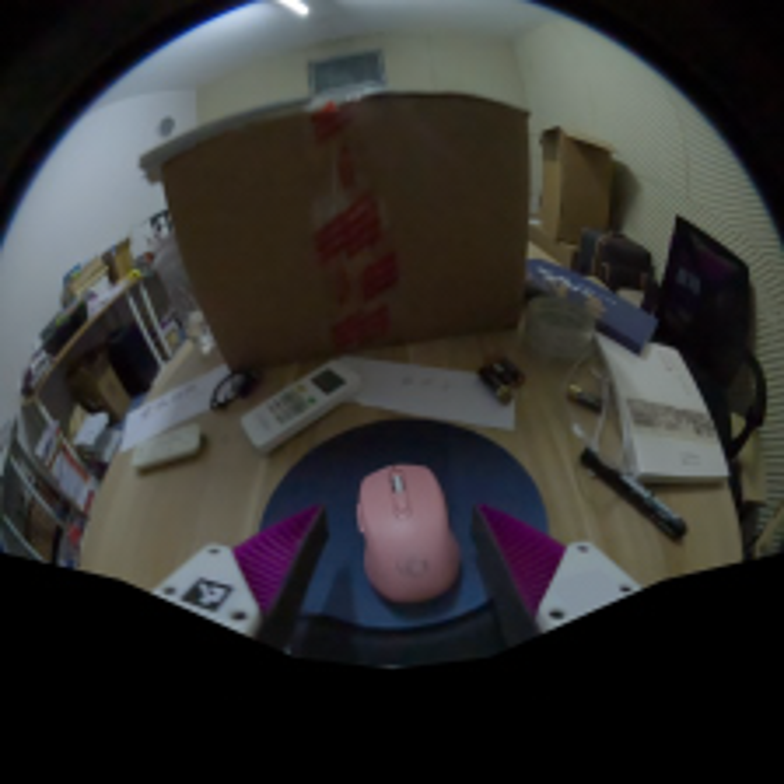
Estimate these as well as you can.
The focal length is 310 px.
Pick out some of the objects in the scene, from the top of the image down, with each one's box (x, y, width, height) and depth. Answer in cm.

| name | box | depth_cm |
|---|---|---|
| large cardboard box | [140, 94, 388, 274] | 28.2 |
| large cardboard box | [539, 126, 73, 119] | 121.5 |
| large cardboard box | [528, 217, 50, 53] | 160.2 |
| black bag | [578, 228, 76, 62] | 120.4 |
| blue box | [525, 259, 133, 95] | 36.8 |
| clear plastic container | [525, 294, 70, 66] | 32.5 |
| white paper sheet | [343, 357, 171, 73] | 32.3 |
| white remote control | [242, 360, 118, 95] | 33.1 |
| white paper sheet | [119, 364, 109, 88] | 36.2 |
| round blue mouse pad | [262, 420, 284, 210] | 24.9 |
| white remote control | [133, 424, 70, 45] | 28.6 |
| pink computer mouse | [357, 466, 101, 136] | 17.0 |

